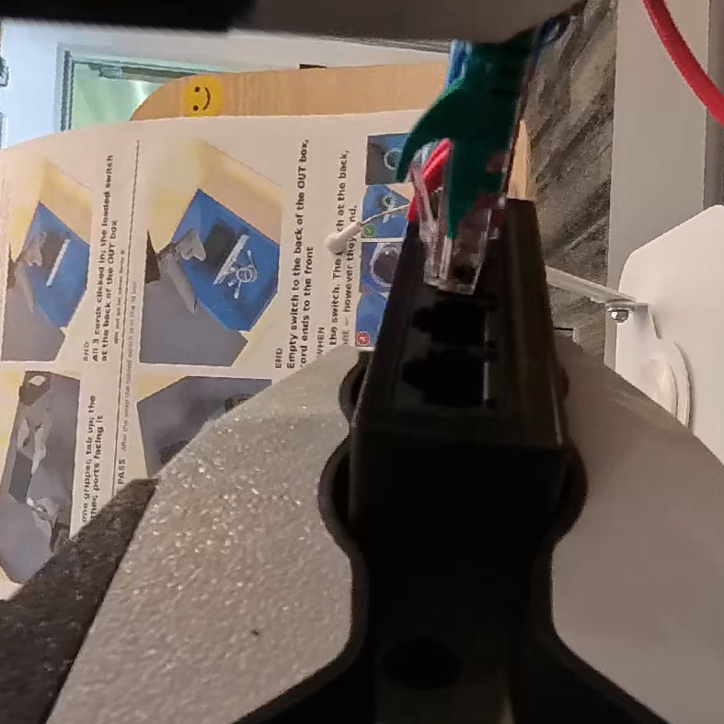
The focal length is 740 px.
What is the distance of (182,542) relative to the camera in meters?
0.09

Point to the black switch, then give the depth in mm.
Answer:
(455, 435), 78 mm

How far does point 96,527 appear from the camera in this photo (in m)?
0.09

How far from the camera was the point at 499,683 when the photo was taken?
0.10m

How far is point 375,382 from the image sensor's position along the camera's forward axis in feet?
0.28

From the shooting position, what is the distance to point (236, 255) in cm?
42.0

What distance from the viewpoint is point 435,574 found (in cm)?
8.7

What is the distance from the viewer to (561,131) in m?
3.22

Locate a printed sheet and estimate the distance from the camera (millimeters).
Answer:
(107, 330), 446 millimeters

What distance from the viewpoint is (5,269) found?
50.4cm
